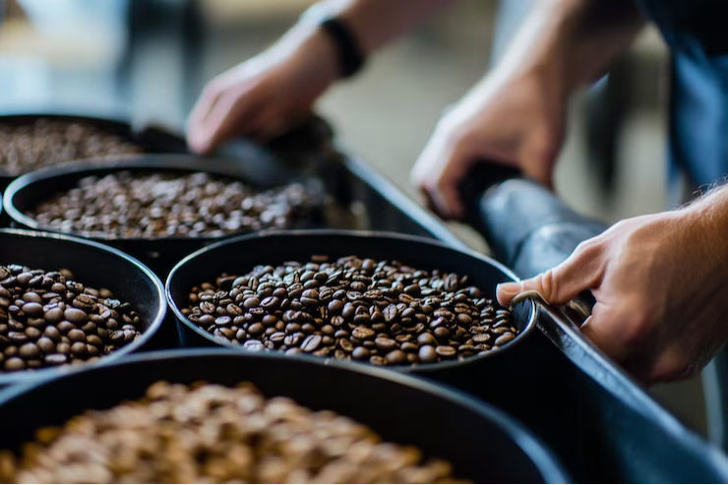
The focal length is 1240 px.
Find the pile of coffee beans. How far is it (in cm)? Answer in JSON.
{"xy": [351, 312], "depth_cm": 80.7}
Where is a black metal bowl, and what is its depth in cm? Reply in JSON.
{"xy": [334, 248], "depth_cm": 93.3}
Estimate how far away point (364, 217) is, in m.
1.170
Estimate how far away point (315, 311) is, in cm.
81.5
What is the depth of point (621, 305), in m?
0.779
